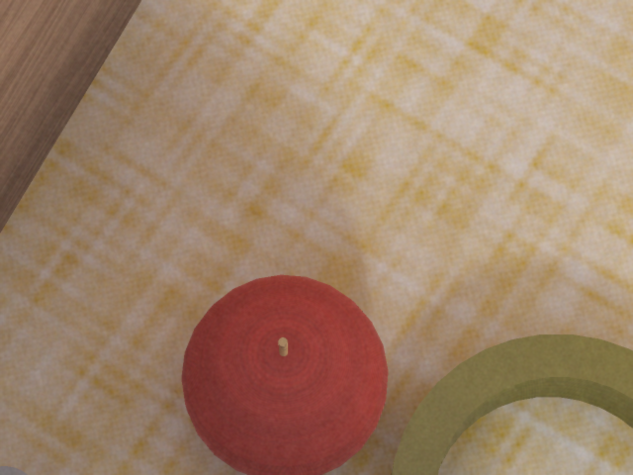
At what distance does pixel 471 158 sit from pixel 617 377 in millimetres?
93

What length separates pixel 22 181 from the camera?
547 mm

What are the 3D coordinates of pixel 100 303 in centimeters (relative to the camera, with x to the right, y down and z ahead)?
(-6.9, 2.1, 54.2)

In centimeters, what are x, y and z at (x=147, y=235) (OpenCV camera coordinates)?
(-5.5, -0.1, 55.0)

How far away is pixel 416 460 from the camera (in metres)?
0.50

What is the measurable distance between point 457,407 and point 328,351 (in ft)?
0.16

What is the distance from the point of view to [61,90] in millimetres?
544

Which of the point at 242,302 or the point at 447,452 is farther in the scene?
the point at 447,452

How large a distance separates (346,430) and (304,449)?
0.53 inches

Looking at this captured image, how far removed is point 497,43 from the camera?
0.57 metres

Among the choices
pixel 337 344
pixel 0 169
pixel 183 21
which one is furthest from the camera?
pixel 183 21

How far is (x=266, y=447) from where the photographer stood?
1.576ft

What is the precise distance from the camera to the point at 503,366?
510 millimetres

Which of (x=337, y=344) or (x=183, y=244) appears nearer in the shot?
(x=337, y=344)

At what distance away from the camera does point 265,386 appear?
18.74 inches

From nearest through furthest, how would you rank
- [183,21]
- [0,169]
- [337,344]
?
[337,344], [0,169], [183,21]

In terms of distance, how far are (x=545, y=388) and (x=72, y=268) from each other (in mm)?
155

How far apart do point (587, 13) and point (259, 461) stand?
0.20 metres

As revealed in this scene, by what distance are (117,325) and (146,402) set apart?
1.07 inches

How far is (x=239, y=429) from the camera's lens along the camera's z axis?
480mm

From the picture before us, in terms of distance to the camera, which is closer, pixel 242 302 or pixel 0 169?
pixel 242 302

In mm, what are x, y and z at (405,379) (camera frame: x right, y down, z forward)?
(28, 45, 534)

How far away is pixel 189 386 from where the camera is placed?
0.49 m
